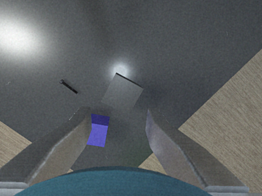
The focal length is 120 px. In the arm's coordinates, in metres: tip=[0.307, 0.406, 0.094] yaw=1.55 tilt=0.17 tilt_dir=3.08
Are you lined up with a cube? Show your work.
Cube: pixel (122, 94)
Where the gripper would land: (119, 92)
Gap right in the picture ≈ 0.005 m
Gap up in the picture ≈ -0.002 m
Picture right, in the arm's axes = (cos(yaw), sin(yaw)) = (cos(1.55), sin(1.55)) = (0.021, 1.000)
Picture up, in the arm's axes = (-sin(yaw), cos(yaw)) = (-1.000, 0.021)
Move = gap right · picture right + gap up · picture up = 0.005 · (0.021, 1.000) + (-0.002) · (-1.000, 0.021) = (0.002, 0.005) m
Goal = tip + move = (0.307, 0.406) + (0.002, 0.005) = (0.309, 0.411) m
Distance to move = √(0.002² + 0.005²) = 0.005 m
Lined up (within 0.02 m)? 0.005 < 0.02, so yes
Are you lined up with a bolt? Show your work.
Bolt: pixel (68, 86)
Where the gripper would land: (119, 92)
Gap right in the picture ≈ -0.107 m
Gap up in the picture ≈ 0.000 m
Picture right, in the arm's axes = (cos(yaw), sin(yaw)) = (cos(1.55), sin(1.55)) = (0.021, 1.000)
Picture up, in the arm's axes = (-sin(yaw), cos(yaw)) = (-1.000, 0.021)
Move = gap right · picture right + gap up · picture up = -0.107 · (0.021, 1.000) + 0.000 · (-1.000, 0.021) = (-0.002, -0.107) m
Goal = tip + move = (0.307, 0.406) + (-0.002, -0.107) = (0.305, 0.299) m
Distance to move = √((-0.002)² + (-0.107)²) = 0.107 m
Lined up (within 0.02 m)? 0.107 ≥ 0.02, so no
